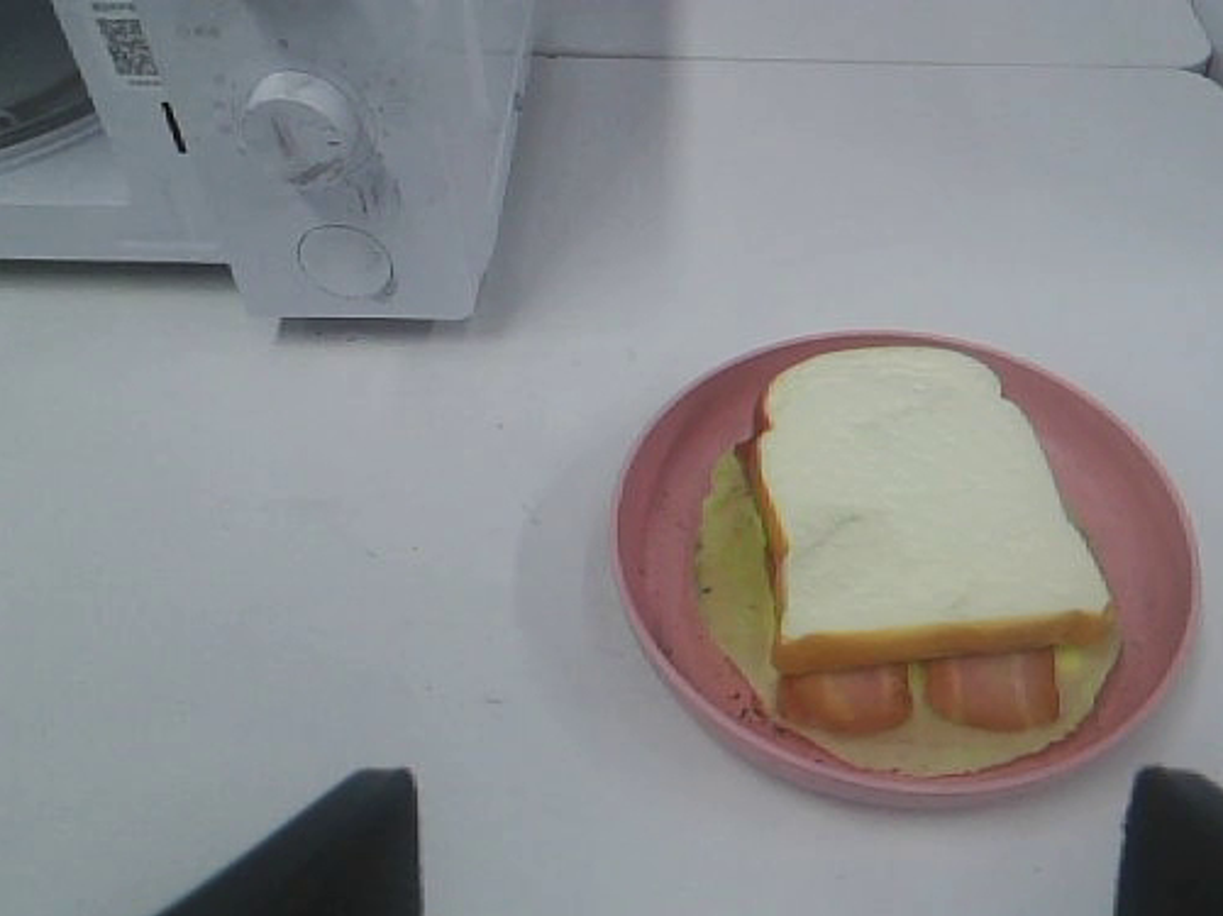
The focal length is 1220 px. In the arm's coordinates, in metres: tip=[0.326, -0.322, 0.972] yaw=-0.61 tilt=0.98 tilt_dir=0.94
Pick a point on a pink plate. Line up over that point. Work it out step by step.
Pink plate: at (1141, 499)
Spot straight below the gripper: below the image
Offset right in the image: about 0.152 m
Offset up in the image: about 0.228 m
Image right, in the arm's axes = (cos(yaw), sin(yaw)) = (cos(-0.61), sin(-0.61)) = (0.820, -0.573)
Image up, in the arm's axes = (-sin(yaw), cos(yaw)) = (0.573, 0.820)
Move = offset right * image right + offset up * image up = 0.152 * (0.820, -0.573) + 0.228 * (0.573, 0.820) = (0.255, 0.100) m
New position = tip + move = (0.326, -0.322) + (0.255, 0.100) = (0.581, -0.222) m
Length of the move = sqrt(0.255^2 + 0.100^2) = 0.274 m
Lined up to begin with (within 0.02 m)? 0.274 >= 0.02, so no
